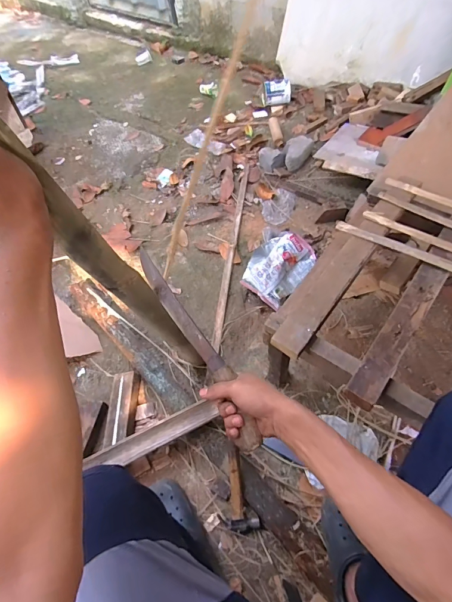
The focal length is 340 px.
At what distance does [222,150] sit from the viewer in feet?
5.09

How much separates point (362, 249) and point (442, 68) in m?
1.18

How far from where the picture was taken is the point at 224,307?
1.10m

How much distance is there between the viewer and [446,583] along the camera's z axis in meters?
0.31

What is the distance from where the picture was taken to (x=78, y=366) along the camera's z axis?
104.2cm

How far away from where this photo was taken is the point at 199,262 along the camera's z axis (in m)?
1.24

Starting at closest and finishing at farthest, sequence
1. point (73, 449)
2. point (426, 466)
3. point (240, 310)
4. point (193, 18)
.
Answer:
point (73, 449)
point (426, 466)
point (240, 310)
point (193, 18)

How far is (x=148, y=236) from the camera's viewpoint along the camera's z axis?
131.7cm

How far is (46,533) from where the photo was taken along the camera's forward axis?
0.21 m

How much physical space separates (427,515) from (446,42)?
69.26 inches

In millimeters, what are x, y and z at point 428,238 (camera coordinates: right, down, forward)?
(477, -147, 803)

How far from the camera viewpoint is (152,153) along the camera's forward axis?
5.301ft

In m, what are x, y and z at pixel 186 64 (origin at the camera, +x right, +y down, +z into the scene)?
(-0.235, -1.403, 2.016)

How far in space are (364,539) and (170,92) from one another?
210.0 centimetres

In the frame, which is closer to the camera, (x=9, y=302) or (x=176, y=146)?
(x=9, y=302)

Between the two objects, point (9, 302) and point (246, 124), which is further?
point (246, 124)

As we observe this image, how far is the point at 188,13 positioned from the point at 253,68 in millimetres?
619

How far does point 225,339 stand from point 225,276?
240mm

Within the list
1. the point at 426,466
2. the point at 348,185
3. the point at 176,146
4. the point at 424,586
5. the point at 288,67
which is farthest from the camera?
the point at 288,67

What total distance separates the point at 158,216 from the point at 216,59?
1.25m

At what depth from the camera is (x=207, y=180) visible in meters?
1.45

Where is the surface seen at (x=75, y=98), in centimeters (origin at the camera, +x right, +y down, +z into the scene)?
(-86.0, -116.0, 194.6)

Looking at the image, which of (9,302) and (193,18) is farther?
(193,18)
